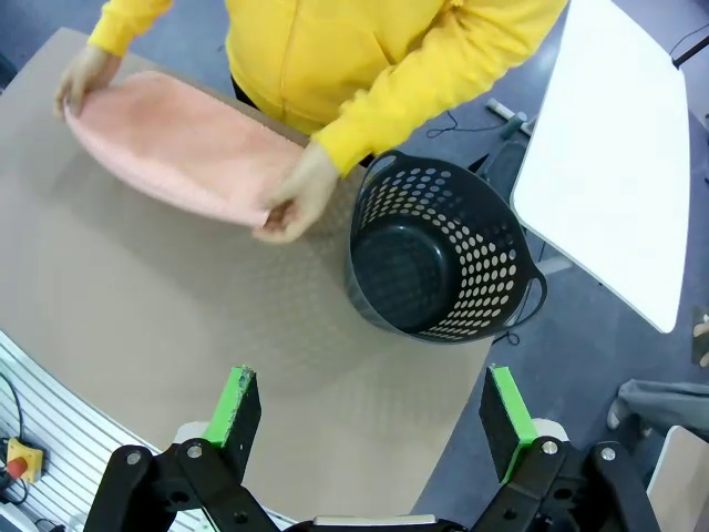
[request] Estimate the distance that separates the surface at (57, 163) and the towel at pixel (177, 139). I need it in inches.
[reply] Around 11.7 inches.
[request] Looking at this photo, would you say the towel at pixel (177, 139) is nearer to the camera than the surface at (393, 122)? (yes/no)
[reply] no
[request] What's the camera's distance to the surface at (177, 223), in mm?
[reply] Maybe 626 millimeters.
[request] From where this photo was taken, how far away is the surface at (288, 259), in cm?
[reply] It's 65.0 centimeters away.
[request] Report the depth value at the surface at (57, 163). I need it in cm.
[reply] Maybe 59.7 centimeters.
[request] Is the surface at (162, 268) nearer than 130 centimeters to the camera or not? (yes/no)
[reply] yes
